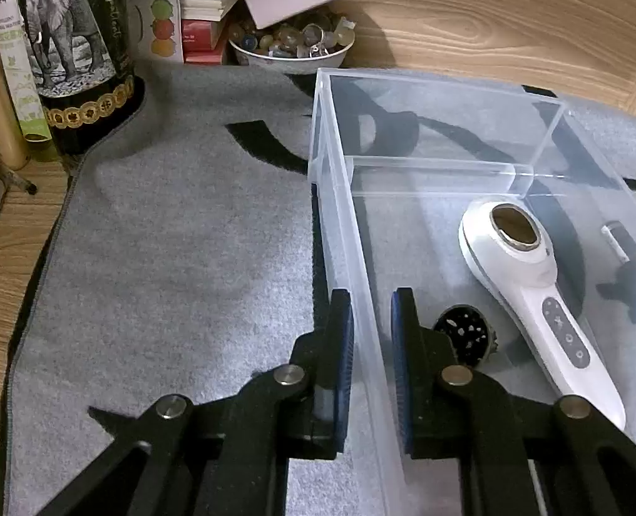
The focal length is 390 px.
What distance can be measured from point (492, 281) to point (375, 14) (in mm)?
291

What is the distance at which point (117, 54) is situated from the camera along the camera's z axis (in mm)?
182

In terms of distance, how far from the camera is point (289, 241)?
20.8cm

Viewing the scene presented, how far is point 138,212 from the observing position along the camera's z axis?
20.9 cm

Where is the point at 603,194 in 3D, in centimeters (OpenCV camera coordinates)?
(15.7, -3.0, 16.7)

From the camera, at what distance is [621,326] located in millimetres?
164

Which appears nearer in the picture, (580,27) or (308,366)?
(308,366)

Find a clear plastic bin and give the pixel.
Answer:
(348, 201)

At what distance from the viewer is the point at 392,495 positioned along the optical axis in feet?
0.271

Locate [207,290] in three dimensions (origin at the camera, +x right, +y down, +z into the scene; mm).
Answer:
(-56, 17, 187)

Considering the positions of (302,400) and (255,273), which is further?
(255,273)

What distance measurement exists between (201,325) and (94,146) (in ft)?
0.422

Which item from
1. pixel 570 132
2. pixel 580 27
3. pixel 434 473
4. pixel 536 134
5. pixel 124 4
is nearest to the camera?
pixel 434 473

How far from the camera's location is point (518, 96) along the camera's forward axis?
18.8cm

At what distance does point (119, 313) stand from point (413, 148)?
19.0cm

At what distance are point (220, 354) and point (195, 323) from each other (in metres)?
0.020

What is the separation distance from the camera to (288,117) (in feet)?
0.871

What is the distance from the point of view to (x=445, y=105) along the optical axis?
0.195 m
